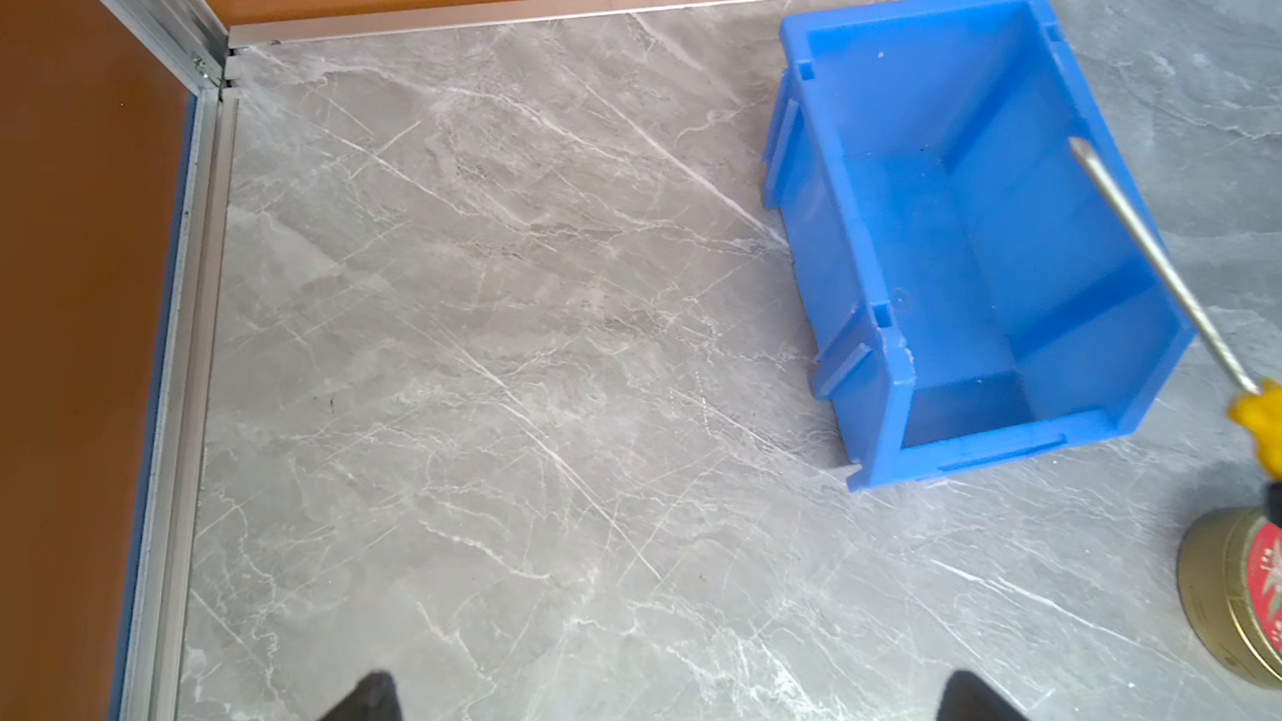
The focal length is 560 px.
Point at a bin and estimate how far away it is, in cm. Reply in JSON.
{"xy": [1004, 332], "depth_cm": 38.2}
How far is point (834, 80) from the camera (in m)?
0.342
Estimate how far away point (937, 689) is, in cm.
32.2
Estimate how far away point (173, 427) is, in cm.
36.4
